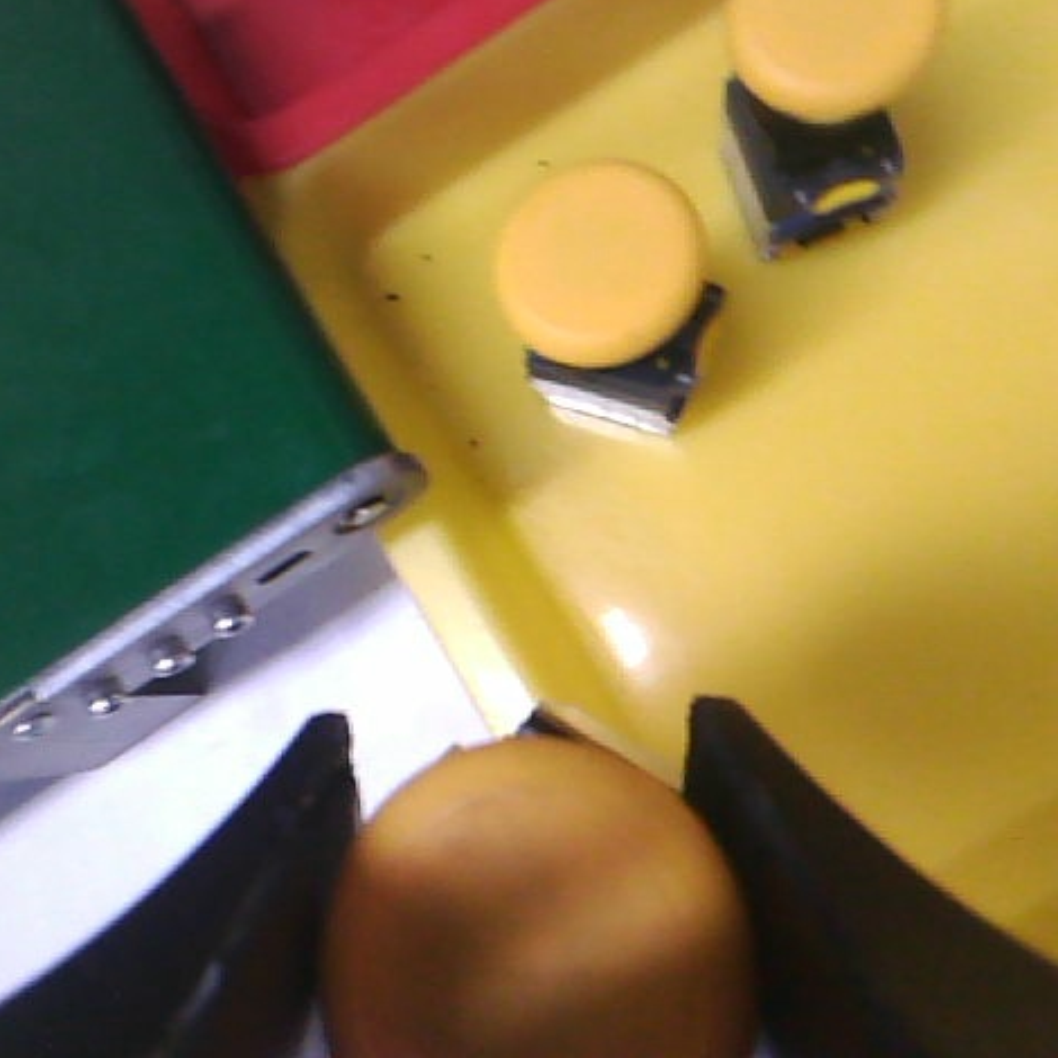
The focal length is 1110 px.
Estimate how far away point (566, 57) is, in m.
0.268
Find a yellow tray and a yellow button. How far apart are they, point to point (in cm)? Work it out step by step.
Yellow tray: at (933, 527), depth ≈ 25.1 cm
Yellow button: at (602, 248), depth ≈ 19.4 cm
Difference across the image ≈ 9.4 cm
Depth difference = 25.1 − 19.4 = 5.7 cm
Straight-line distance = √(difference across the image² + depth difference²) = √(9.4² + 5.7²) = 11.0 cm
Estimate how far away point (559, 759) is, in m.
0.095
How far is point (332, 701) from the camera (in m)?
0.266
